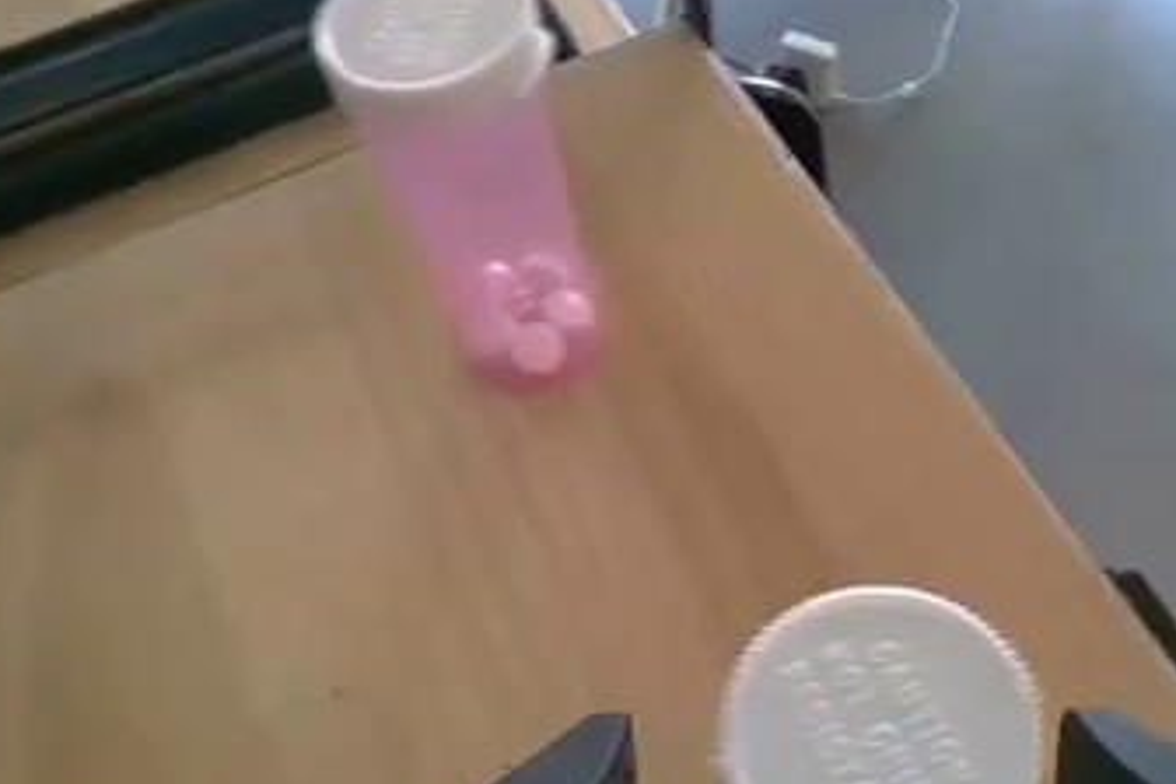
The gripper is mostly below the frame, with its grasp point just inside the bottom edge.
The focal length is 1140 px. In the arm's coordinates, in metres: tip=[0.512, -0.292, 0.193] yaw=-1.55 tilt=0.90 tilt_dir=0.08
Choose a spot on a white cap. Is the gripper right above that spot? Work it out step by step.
White cap: pixel (883, 736)
Spot straight below the gripper: (868, 755)
Error right in the picture ≈ 0.001 m
Error up in the picture ≈ -0.006 m
Picture right, in the arm's axes = (cos(yaw), sin(yaw)) = (cos(-1.55), sin(-1.55)) = (0.021, -1.000)
Picture up, in the arm's axes = (-sin(yaw), cos(yaw)) = (1.000, 0.021)
Move = error right × picture right + error up × picture up = 0.001 × (0.021, -1.000) + (-0.006) × (1.000, 0.021) = (-0.006, -0.001) m
New position = tip + move = (0.512, -0.292) + (-0.006, -0.001) = (0.506, -0.293) m
Distance to move = √((-0.006)² + (-0.001)²) = 0.006 m
Lined up (within 0.02 m)? 0.006 < 0.02, so yes
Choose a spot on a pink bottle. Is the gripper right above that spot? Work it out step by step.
Pink bottle: pixel (453, 148)
Spot straight below the gripper: (868, 755)
Error right in the picture ≈ -0.047 m
Error up in the picture ≈ 0.073 m
Picture right, in the arm's axes = (cos(yaw), sin(yaw)) = (cos(-1.55), sin(-1.55)) = (0.021, -1.000)
Picture up, in the arm's axes = (-sin(yaw), cos(yaw)) = (1.000, 0.021)
Move = error right × picture right + error up × picture up = -0.047 × (0.021, -1.000) + 0.073 × (1.000, 0.021) = (0.072, 0.049) m
New position = tip + move = (0.512, -0.292) + (0.072, 0.049) = (0.584, -0.243) m
Distance to move = √(0.072² + 0.049²) = 0.087 m
Lined up (within 0.02 m)? 0.087 ≥ 0.02, so no
